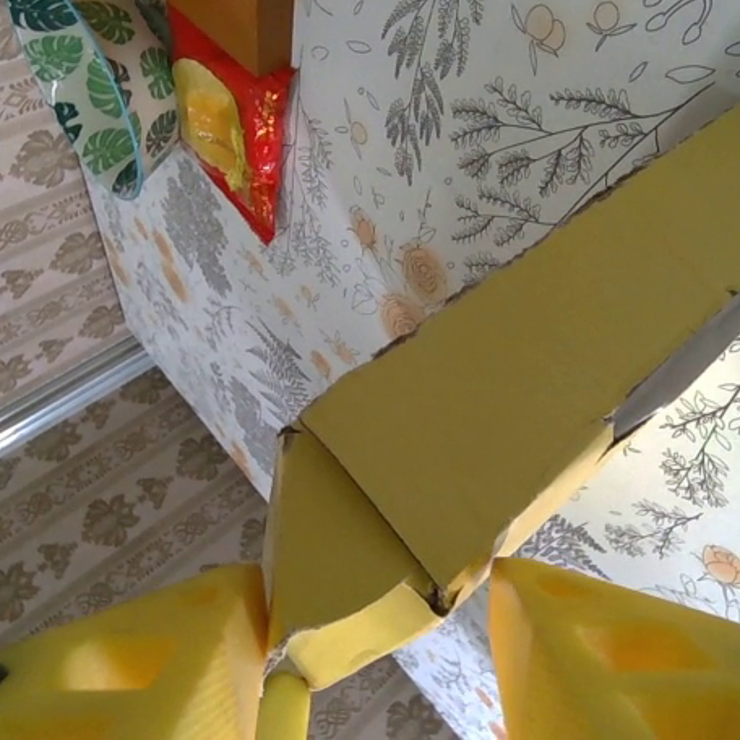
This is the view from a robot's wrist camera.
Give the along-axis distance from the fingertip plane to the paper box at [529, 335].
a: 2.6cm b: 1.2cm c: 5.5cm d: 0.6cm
a
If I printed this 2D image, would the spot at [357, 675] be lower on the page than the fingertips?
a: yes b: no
a
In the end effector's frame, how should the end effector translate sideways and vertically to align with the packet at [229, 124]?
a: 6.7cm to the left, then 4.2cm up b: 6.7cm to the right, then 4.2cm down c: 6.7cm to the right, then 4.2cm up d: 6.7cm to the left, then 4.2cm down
a
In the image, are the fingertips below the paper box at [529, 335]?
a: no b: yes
b
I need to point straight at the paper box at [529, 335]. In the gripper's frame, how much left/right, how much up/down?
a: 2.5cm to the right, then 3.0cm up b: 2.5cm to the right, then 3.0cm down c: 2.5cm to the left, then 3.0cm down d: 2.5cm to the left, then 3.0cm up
a
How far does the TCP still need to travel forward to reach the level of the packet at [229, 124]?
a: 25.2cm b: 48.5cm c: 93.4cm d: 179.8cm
a
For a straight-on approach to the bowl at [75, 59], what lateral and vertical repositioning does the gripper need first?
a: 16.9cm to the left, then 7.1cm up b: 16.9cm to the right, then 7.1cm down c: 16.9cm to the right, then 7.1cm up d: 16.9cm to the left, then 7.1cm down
a
